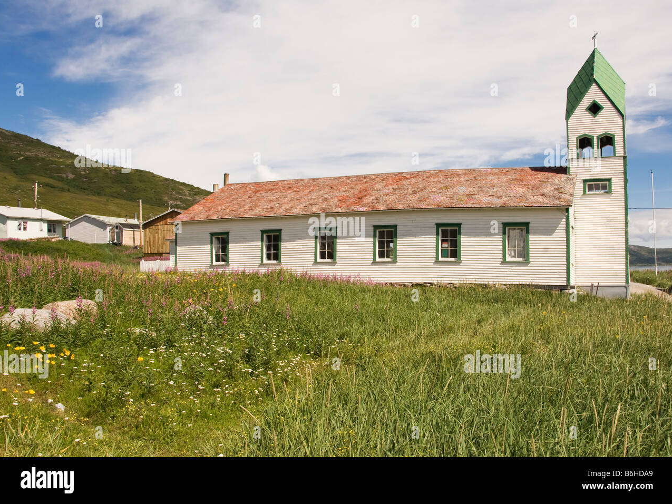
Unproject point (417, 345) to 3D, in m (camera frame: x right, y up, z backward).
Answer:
(1.47, -1.67, -8.19)

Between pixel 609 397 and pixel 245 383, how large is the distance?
466 centimetres

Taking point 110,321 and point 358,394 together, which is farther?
point 110,321

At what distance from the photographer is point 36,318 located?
765cm

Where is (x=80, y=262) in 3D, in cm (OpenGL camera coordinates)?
(-724, -31, -1291)

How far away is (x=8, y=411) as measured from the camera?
5.15 meters

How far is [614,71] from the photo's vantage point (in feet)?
78.1

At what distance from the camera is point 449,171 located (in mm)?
25037

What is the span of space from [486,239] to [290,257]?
9754 mm

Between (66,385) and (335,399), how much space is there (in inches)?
154

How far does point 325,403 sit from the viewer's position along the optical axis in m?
4.64

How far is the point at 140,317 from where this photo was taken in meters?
9.09

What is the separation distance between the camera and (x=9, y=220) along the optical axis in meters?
55.2

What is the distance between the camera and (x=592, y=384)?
5.10m

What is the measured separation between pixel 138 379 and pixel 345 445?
3699 mm

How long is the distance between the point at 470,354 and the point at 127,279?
372 inches

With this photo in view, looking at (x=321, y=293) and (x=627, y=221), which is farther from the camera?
(x=627, y=221)

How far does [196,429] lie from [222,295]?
7339 mm

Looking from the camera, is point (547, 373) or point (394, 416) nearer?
point (394, 416)

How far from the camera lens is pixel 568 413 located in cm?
432
